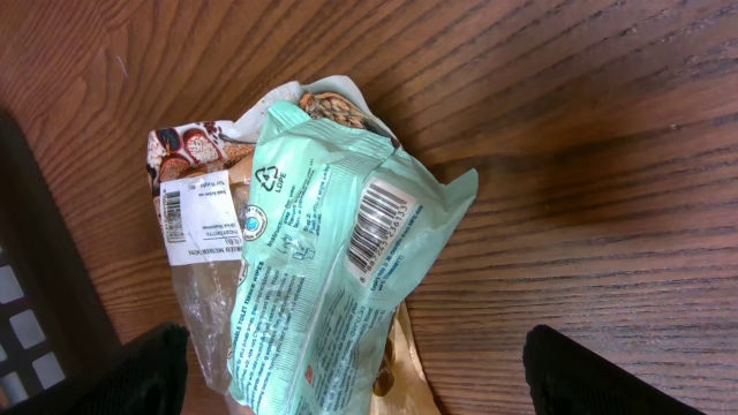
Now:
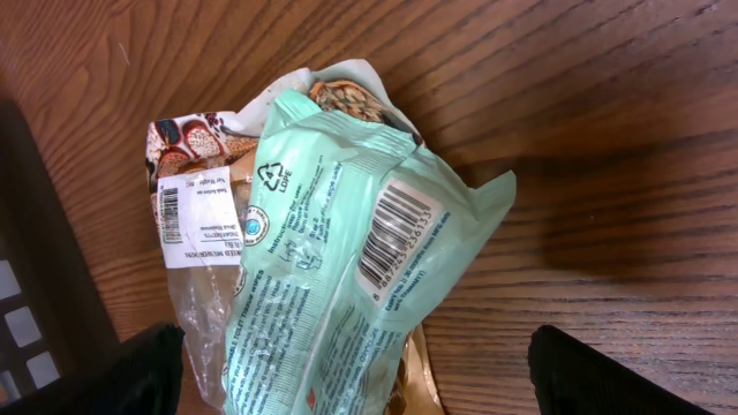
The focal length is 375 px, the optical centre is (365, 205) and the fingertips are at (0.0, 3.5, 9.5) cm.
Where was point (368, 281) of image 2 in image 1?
[355, 266]
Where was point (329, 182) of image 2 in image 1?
[319, 182]
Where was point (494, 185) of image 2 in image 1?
[460, 181]
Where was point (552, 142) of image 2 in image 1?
[512, 142]
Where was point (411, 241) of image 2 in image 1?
[390, 231]
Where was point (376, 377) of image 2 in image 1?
[365, 351]
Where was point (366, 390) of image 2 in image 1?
[356, 361]
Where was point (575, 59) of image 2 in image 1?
[528, 71]
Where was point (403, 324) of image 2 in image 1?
[386, 302]
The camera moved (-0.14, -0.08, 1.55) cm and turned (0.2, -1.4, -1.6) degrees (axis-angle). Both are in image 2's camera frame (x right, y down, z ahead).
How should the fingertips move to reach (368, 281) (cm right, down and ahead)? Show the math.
In image 1: (355, 266)
Lens distortion: small
With the camera's turn undone = (355, 266) rotated by (-0.2, 1.4, 1.6) degrees = (362, 267)
Shift in y = 267 - 281 = -14 px
Pixels from centre = 267 - 205 = 62 px
Depth = (focal length * move down - pixels from centre * move ahead) / shift = (375 * (-0.08) - 62 * 1.55) / (-14) = (-30 - 96.1) / (-14) = -126.1 / (-14) = 9.0 cm
Right of the camera = (x - centre x) * depth / focal length = (368 - 365) * 9.0 / 375 = 0.1 cm
Down from the camera = (y - centre y) * depth / focal length = (281 - 205) * 9.0 / 375 = 1.8 cm
From the fingertips = (right, down, depth) - fingertips = (0.1, 1.8, 9.0) - (0.0, 3.5, 9.5) = (0.1, -1.7, -0.5) cm
Would the fingertips close on that exact spot? maybe
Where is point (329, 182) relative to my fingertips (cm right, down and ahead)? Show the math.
In image 1: (319, 182)
Lens distortion: small
With the camera's turn undone = (319, 182) rotated by (-0.2, 1.4, 1.6) degrees = (329, 182)
Shift in x = 329 - 329 = 0 px, too small to triangulate
Depth by eye ~ 10.6 cm
Right of the camera = (x - centre x) * depth / focal length = (329 - 365) * 10.6 / 375 = -1.0 cm
Down from the camera = (y - centre y) * depth / focal length = (182 - 205) * 10.6 / 375 = -0.7 cm
From the fingertips = (right, down, depth) - fingertips = (-1.0, -0.7, 10.6) - (0.0, 3.5, 9.5) = (-1.0, -4.2, 1.1) cm
Would the fingertips close on that exact spot? no
